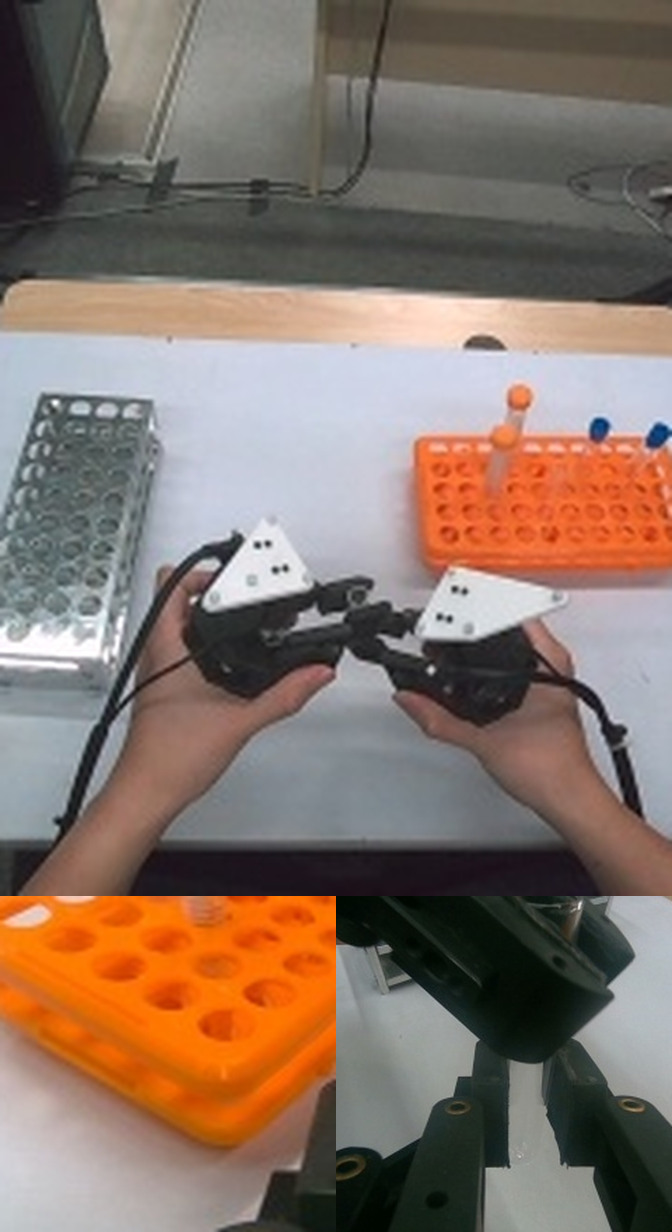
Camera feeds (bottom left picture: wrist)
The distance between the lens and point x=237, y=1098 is 23 centimetres.
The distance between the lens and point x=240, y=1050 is 23 centimetres.
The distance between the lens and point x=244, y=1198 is 25 centimetres.
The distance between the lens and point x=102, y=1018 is 25 centimetres.
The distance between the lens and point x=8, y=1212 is 25 centimetres.
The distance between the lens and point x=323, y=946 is 27 centimetres.
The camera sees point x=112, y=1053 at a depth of 27 centimetres.
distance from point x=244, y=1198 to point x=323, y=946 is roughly 10 centimetres
